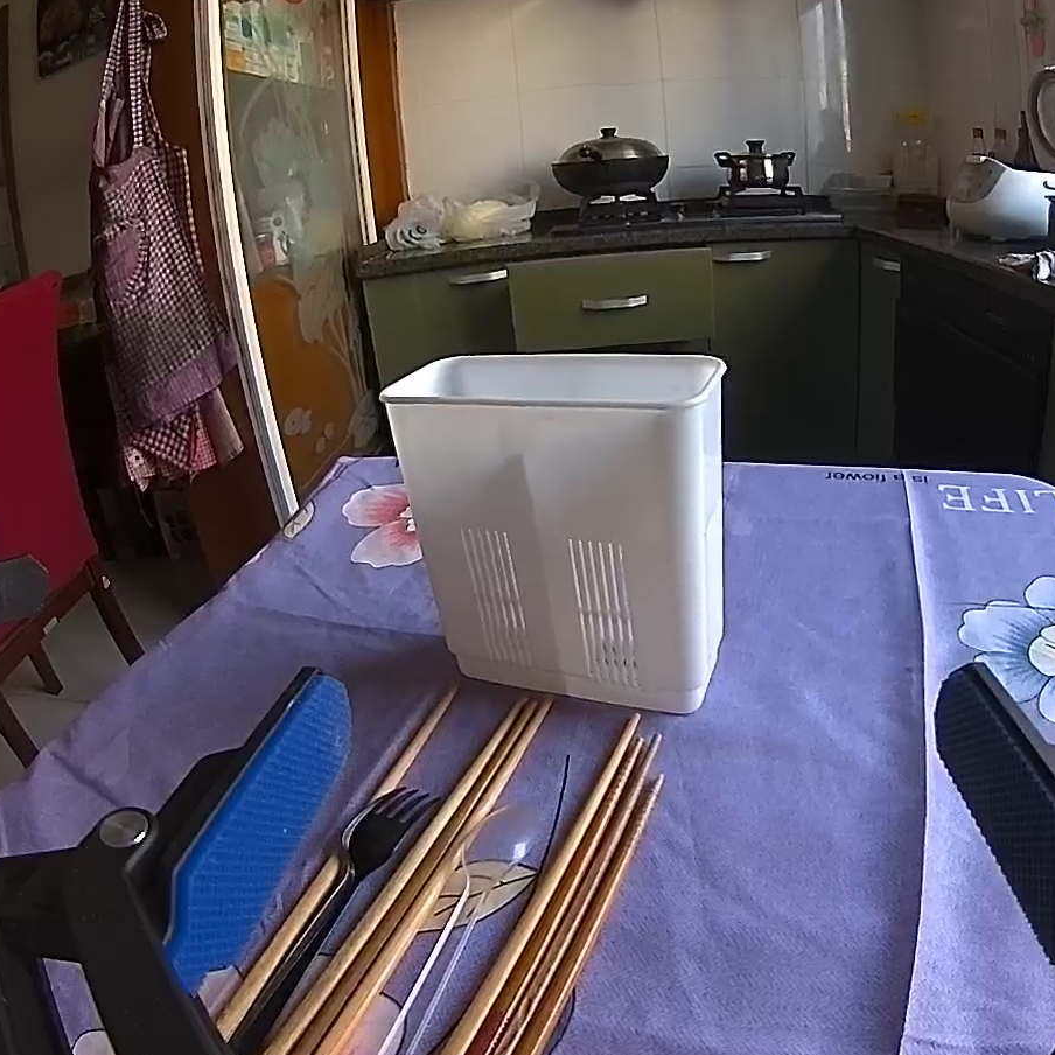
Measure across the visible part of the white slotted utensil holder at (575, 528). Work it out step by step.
Physical size ≈ 16.3 cm
Opposite edges: (550, 692), (554, 354)
Size in the image = √((554 − 550)² + (692 − 354)²) = 338 px
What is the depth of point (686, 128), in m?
2.050
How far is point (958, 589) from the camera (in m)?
0.395
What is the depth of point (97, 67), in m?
1.803
